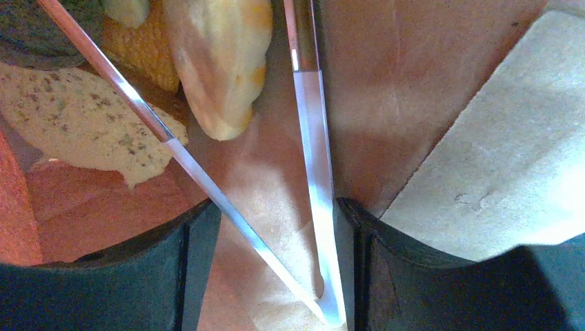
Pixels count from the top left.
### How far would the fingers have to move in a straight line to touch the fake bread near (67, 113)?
14.4 cm

